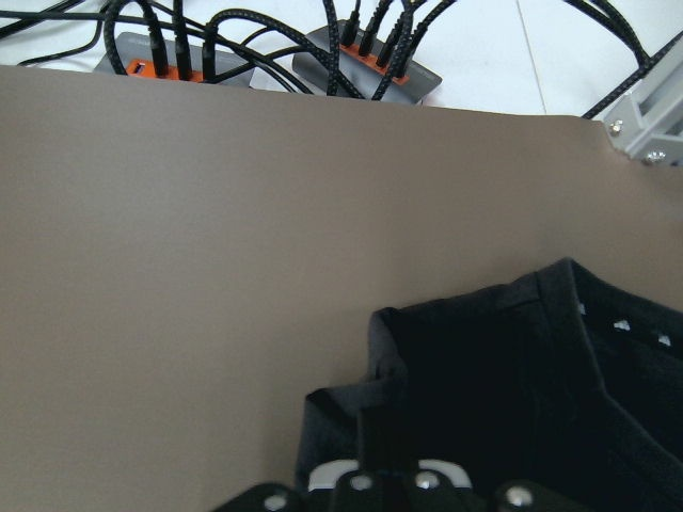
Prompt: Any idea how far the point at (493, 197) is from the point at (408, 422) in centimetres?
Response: 16.1 cm.

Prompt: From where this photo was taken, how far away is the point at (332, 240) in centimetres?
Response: 23.8 cm.

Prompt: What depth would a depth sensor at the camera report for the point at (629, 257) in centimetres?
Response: 26.3 cm.

